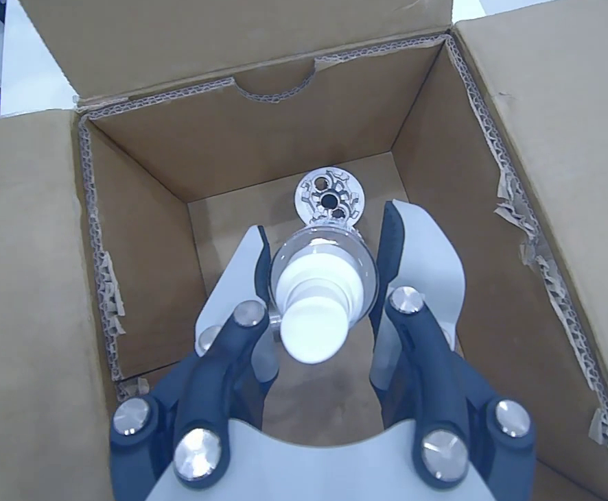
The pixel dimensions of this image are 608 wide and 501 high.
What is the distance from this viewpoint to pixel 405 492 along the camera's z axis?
5.8cm

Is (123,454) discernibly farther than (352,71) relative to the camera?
No

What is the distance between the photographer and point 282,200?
1.095 ft

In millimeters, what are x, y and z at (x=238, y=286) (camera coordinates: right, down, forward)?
(-20, 12, 105)

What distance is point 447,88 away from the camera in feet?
0.672

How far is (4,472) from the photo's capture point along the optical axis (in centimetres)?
14.6

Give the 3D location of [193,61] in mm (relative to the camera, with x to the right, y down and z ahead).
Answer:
(-63, -103, 180)

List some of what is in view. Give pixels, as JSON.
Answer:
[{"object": "clear bottle", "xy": [319, 291]}]

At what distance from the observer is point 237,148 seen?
263 mm

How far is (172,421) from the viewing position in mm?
81

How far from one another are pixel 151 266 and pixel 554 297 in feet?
0.788

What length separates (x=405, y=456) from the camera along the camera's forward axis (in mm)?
62

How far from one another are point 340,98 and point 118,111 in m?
0.141

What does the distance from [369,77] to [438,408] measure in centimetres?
20.8

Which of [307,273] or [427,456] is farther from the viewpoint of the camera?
[307,273]

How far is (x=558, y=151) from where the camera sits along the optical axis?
167mm

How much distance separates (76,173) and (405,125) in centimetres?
24.6

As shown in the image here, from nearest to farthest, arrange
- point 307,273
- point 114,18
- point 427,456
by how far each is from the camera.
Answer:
point 427,456 → point 307,273 → point 114,18
